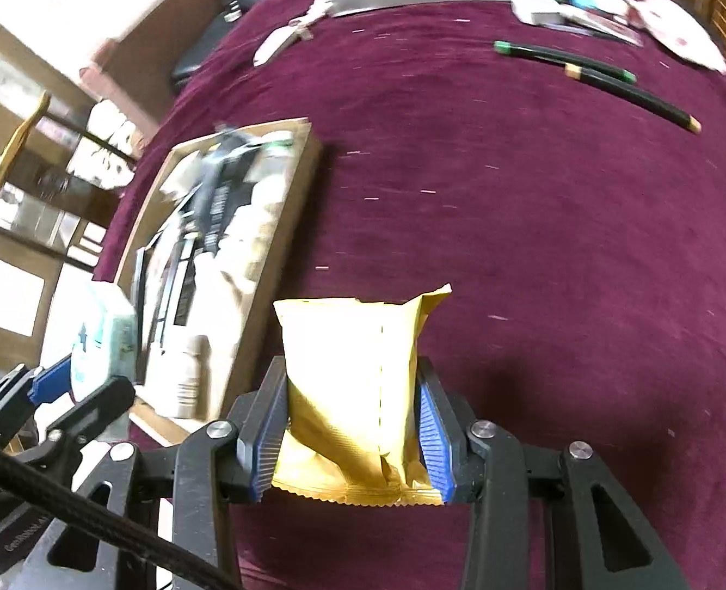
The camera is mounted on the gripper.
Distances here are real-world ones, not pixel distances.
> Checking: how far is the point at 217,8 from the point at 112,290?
179.3 cm.
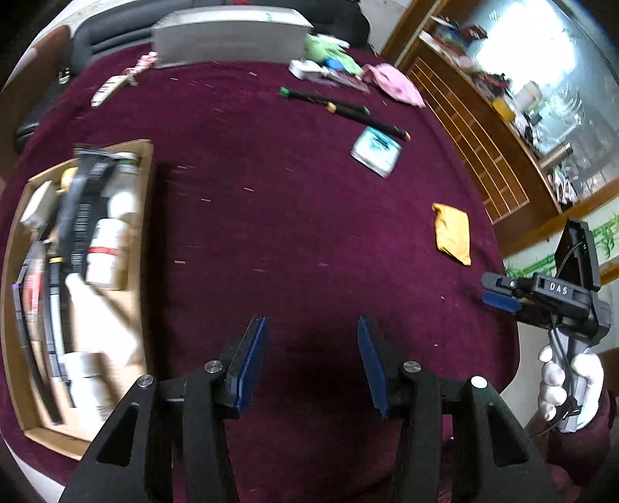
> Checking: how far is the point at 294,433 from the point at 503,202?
102.5 cm.
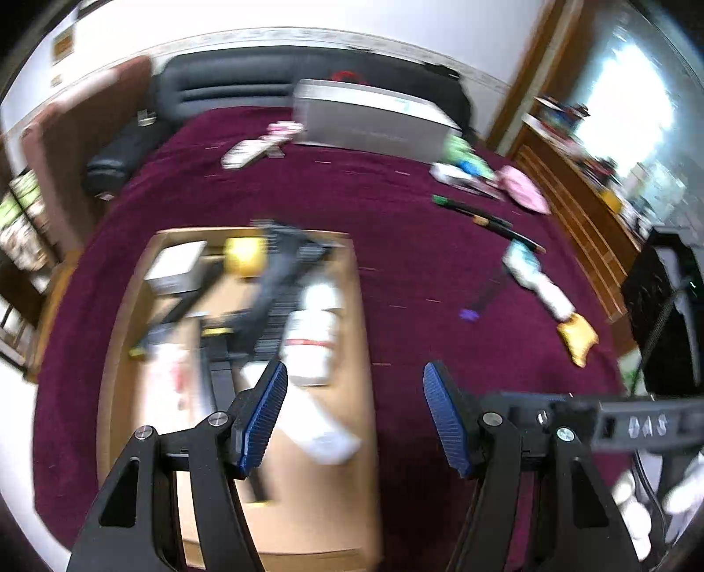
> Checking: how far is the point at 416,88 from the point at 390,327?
148.5 cm.
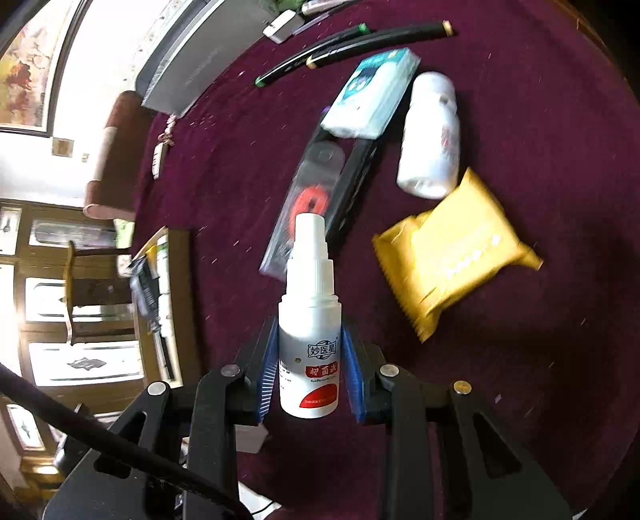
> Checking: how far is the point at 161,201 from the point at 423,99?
47.2 cm.
